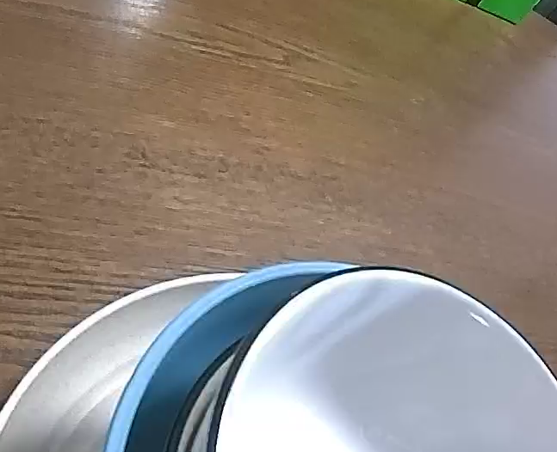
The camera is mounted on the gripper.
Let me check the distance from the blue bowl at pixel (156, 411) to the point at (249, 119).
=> 24.8 centimeters
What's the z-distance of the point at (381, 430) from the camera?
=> 17.0 centimeters
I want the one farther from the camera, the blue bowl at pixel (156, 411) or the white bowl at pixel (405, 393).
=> the white bowl
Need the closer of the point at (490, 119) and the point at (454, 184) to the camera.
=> the point at (454, 184)
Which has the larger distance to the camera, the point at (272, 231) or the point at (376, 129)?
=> the point at (376, 129)
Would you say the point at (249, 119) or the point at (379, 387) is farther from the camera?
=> the point at (249, 119)
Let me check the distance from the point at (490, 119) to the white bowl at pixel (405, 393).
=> 40.9 centimeters
